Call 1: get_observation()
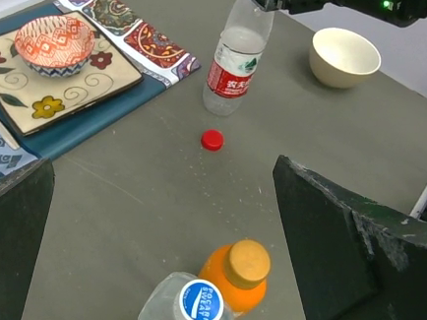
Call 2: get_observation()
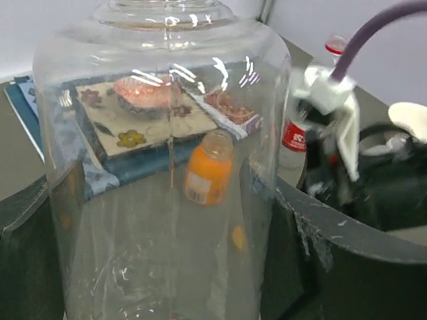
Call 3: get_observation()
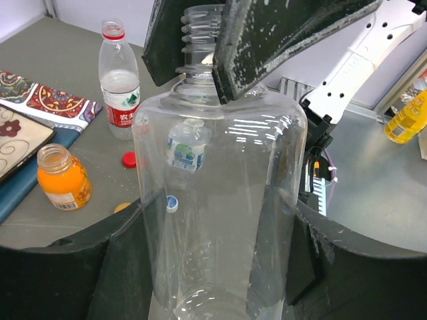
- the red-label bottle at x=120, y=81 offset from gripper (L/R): Left by 16 centimeters.
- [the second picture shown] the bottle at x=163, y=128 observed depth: 8 centimeters.
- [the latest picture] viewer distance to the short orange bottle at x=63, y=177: 36 centimeters.
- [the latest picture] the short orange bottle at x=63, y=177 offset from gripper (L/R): Left by 22 centimeters.
